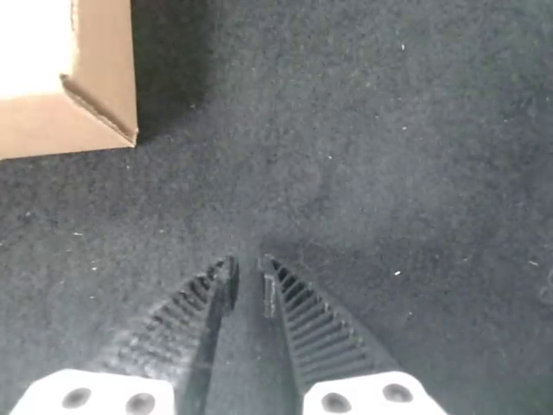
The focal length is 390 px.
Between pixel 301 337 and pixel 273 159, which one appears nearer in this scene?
pixel 301 337

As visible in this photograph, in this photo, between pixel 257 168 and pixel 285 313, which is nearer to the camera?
pixel 285 313

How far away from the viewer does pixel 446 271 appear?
14.2 centimetres

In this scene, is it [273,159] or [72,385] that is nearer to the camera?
[72,385]

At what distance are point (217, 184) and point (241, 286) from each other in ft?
0.126

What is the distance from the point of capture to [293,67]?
15.0 centimetres

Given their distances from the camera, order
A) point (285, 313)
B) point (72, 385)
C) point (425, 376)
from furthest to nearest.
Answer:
point (425, 376)
point (285, 313)
point (72, 385)

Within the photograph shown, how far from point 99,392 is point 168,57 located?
11.9 cm

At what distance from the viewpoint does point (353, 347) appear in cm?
8.9

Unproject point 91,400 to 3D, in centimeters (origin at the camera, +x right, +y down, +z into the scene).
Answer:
(-3.3, 3.6, 7.1)

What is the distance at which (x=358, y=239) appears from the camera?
0.143m

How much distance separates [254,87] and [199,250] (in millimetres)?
65

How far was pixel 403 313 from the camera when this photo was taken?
14.1 cm

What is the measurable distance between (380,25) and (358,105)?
0.107 feet

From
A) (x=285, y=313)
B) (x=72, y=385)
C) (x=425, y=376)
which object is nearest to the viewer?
(x=72, y=385)

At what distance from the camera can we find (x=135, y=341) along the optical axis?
8.8 cm

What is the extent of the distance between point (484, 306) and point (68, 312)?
0.149m

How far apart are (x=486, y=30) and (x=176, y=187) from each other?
5.13 inches

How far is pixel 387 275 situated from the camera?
0.142m

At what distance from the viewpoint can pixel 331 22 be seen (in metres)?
0.151

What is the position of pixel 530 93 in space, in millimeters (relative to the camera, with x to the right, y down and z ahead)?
(96, -41, 146)

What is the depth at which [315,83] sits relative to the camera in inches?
5.86

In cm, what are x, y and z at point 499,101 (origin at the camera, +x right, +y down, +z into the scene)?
(8.5, -3.8, 14.6)
